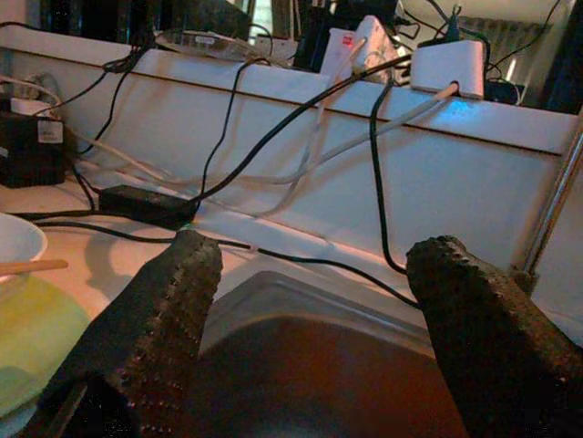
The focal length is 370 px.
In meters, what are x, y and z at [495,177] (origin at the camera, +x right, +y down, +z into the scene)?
(0.206, -0.037, 0.366)

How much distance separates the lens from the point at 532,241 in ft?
1.096

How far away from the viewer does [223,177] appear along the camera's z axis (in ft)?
1.631

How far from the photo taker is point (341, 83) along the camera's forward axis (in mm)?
393

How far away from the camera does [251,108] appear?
461 mm

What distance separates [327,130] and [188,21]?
0.971 feet

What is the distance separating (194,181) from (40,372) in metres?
0.331

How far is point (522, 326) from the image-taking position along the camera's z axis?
66 millimetres

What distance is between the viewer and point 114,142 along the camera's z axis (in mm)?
591

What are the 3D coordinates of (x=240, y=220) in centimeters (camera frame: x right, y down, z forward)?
(-6.9, 0.9, 51.0)

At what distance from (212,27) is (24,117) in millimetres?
318

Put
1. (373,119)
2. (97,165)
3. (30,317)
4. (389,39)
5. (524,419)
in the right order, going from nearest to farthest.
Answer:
(524,419) → (30,317) → (373,119) → (389,39) → (97,165)

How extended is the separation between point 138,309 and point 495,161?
15.14 inches

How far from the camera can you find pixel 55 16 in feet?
2.170

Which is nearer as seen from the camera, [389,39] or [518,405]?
[518,405]

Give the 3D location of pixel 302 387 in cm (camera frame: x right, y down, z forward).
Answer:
(1.2, 18.0, 37.8)

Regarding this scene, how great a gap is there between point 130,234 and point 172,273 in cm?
43.6

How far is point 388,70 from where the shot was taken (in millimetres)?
406

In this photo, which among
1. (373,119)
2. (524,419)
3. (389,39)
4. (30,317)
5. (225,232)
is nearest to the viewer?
(524,419)

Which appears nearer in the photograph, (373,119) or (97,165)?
(373,119)

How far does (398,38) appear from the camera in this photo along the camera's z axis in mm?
463

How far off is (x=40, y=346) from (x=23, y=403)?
4.7 cm

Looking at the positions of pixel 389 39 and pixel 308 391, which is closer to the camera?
pixel 308 391
